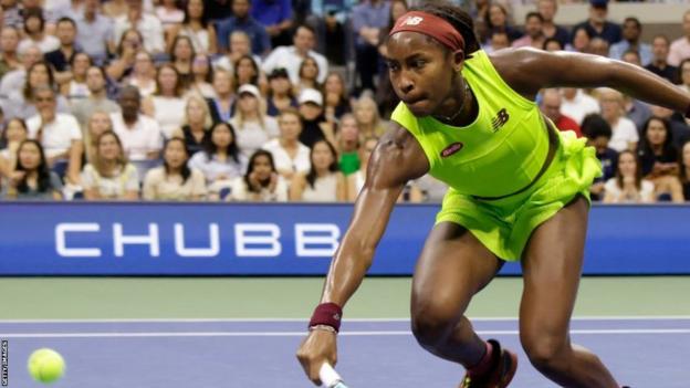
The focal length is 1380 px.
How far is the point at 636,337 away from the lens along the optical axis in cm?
870

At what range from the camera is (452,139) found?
5484 millimetres

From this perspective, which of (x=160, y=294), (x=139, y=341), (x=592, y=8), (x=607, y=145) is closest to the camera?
(x=139, y=341)

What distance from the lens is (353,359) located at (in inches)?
309

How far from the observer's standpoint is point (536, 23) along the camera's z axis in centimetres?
1459

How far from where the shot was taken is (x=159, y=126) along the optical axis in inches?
500

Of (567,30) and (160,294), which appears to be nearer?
(160,294)

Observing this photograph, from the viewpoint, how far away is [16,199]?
11.5 metres

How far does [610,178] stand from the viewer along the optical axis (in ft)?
40.1

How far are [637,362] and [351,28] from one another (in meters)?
8.01

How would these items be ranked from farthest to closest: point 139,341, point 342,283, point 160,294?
point 160,294 > point 139,341 > point 342,283

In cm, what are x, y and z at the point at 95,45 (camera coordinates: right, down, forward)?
(-252, -150, 1391)

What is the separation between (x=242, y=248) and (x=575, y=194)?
584cm

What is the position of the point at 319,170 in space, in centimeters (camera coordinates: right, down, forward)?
(-23, -20, 1197)

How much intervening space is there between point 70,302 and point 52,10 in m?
4.94

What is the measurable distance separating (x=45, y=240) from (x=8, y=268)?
0.40m

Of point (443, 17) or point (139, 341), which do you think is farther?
point (139, 341)

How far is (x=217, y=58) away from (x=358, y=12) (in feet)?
5.99

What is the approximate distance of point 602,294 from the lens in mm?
10812

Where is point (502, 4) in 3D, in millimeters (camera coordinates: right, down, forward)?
(1802, -2163, 15742)

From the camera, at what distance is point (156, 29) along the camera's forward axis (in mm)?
14031

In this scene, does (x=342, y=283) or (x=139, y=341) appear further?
(x=139, y=341)

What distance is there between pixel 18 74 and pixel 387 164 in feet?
27.7
